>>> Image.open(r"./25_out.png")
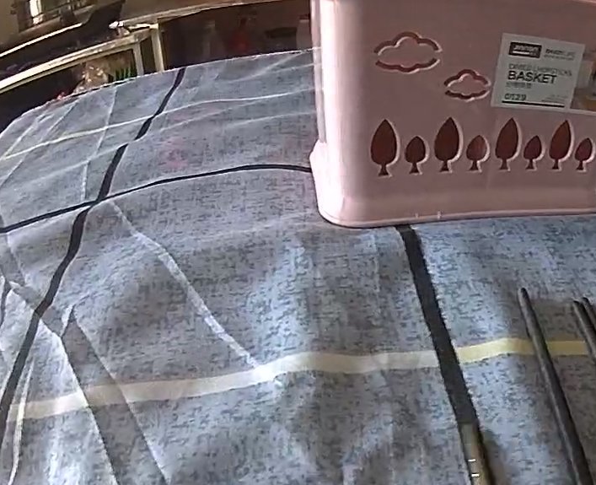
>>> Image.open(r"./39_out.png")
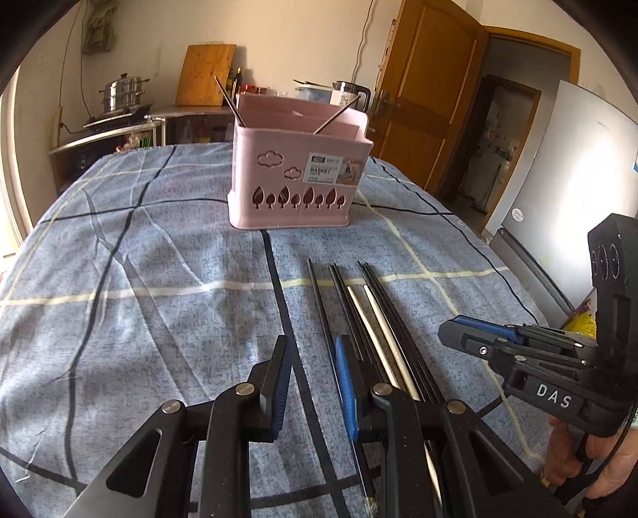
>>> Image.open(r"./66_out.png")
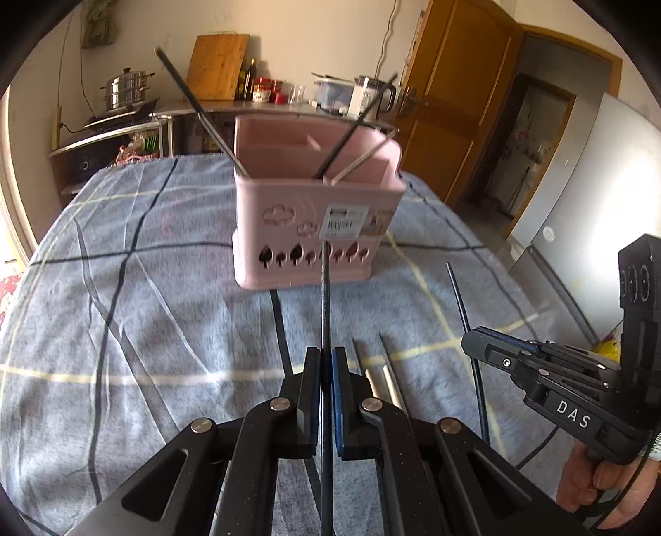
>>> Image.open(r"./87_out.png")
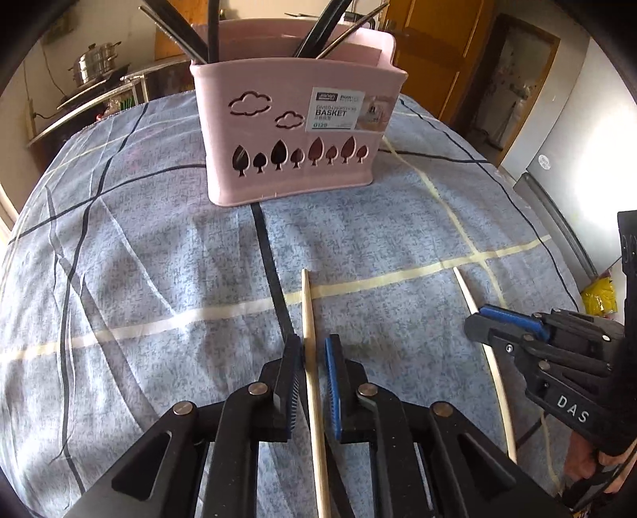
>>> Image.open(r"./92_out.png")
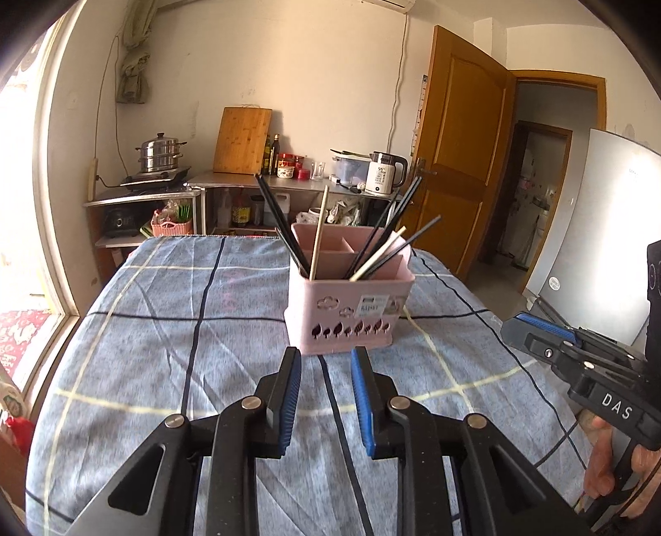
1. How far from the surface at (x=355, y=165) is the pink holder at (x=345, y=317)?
1.330m
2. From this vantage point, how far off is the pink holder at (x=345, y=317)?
0.306m
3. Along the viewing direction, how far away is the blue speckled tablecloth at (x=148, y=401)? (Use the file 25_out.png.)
0.159m
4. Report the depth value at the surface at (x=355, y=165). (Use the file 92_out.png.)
1.445m
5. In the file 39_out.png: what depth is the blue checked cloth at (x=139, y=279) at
0.170m
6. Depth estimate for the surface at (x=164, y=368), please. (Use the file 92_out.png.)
0.240m
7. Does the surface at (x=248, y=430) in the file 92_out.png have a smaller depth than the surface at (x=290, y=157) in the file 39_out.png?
Yes
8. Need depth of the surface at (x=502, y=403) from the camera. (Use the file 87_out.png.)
0.116m
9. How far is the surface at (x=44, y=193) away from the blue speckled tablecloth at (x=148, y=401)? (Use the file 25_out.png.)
0.223m
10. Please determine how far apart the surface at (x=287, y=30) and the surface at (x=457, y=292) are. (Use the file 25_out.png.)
1.445m
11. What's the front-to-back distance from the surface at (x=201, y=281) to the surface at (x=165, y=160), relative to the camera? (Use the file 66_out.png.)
0.166m
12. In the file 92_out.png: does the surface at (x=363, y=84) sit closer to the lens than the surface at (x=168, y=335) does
No
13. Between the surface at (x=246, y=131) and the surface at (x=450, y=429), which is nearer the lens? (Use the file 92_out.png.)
The surface at (x=450, y=429)
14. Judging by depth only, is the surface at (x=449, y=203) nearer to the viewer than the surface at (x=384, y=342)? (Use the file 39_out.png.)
No
